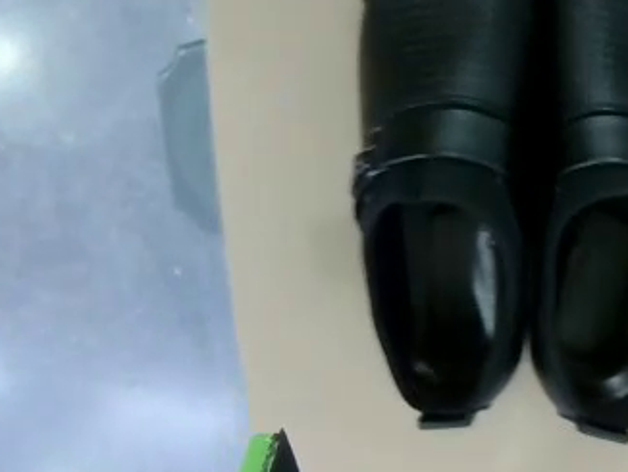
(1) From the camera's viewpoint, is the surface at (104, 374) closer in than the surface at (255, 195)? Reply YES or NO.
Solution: NO.
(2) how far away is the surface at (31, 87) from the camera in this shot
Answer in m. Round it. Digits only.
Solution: 1.46
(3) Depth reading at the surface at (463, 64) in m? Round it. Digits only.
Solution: 0.27
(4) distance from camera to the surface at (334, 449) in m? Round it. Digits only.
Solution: 0.43
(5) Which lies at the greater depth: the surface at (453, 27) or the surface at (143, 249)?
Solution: surface at (143, 249)
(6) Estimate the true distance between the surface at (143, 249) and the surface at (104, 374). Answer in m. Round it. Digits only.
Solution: 0.37
